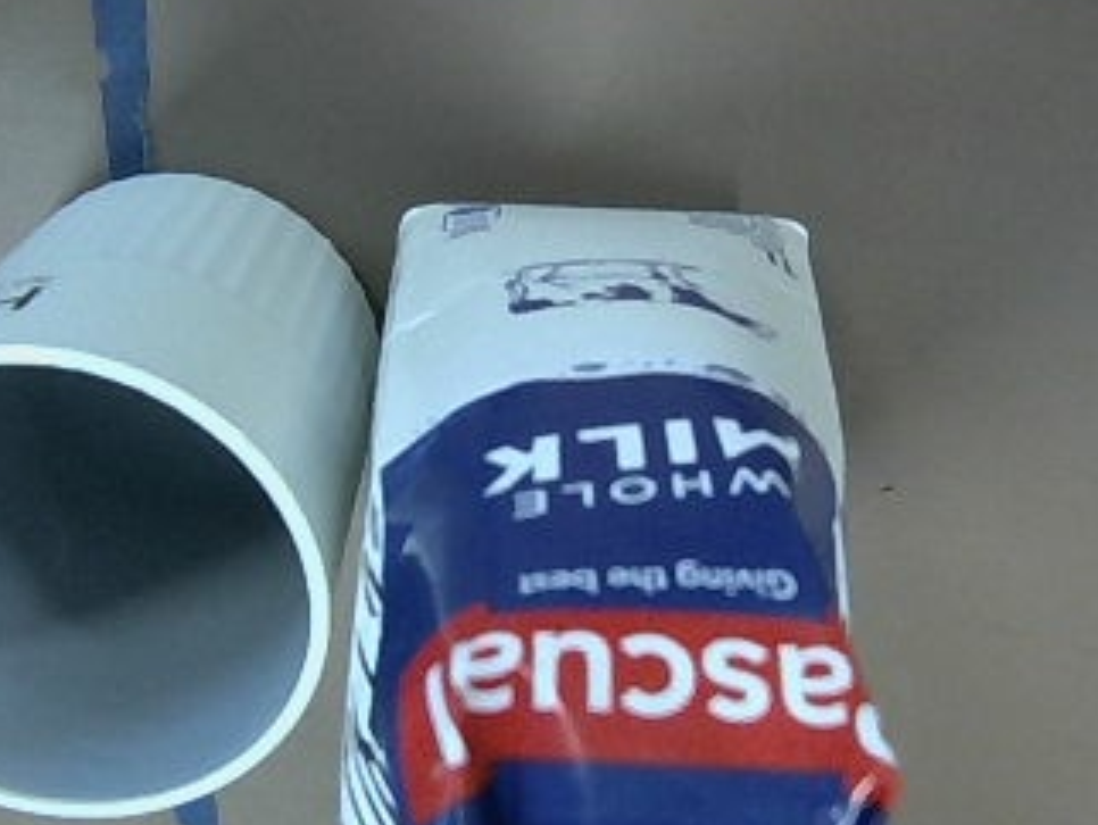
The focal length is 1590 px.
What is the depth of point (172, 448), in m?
0.329
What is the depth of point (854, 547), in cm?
33.7
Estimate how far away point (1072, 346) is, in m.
0.314
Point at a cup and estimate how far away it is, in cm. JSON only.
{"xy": [59, 540], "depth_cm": 31.4}
